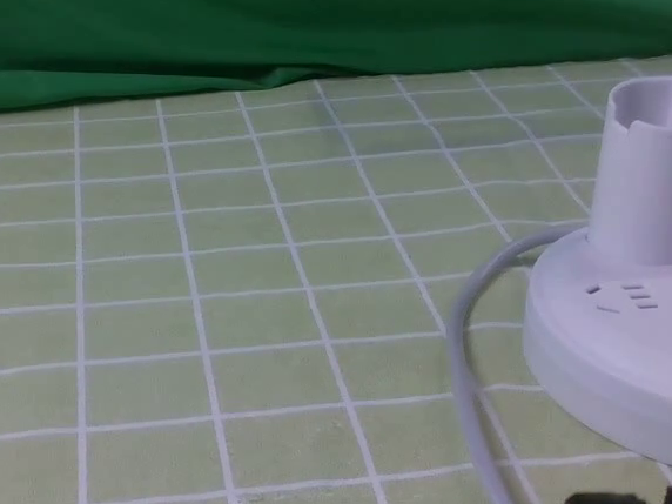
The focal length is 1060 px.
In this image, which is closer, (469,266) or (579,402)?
(579,402)

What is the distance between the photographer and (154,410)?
0.372 m

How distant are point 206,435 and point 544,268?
0.146 meters

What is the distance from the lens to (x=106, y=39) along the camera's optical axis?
61.8cm

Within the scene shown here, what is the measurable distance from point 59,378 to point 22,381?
14 millimetres

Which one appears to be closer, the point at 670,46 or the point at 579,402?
the point at 579,402

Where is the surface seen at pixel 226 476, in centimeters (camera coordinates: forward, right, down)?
(34.3, -3.6, 7.4)

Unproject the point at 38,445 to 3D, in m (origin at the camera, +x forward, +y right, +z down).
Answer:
(0.353, -0.101, 0.066)

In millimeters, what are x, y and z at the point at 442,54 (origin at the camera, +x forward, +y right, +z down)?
(656, 63, -119)

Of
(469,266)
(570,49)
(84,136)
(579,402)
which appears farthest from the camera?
(570,49)

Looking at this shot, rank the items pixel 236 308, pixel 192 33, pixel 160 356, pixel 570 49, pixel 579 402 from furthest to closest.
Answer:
pixel 570 49, pixel 192 33, pixel 236 308, pixel 160 356, pixel 579 402

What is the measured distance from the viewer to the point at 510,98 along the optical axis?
0.626 metres

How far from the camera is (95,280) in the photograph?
17.54 inches

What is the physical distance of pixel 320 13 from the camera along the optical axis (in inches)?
24.91

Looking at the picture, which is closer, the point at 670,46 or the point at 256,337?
the point at 256,337

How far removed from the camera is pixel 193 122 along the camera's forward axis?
591 mm

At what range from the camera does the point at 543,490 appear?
0.344 m

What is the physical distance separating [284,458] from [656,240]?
0.530 feet

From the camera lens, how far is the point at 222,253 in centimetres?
46.8

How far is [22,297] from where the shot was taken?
0.433 metres

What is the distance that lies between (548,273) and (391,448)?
97mm

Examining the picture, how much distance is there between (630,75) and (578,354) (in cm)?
33.0

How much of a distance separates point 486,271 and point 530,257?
0.030 metres
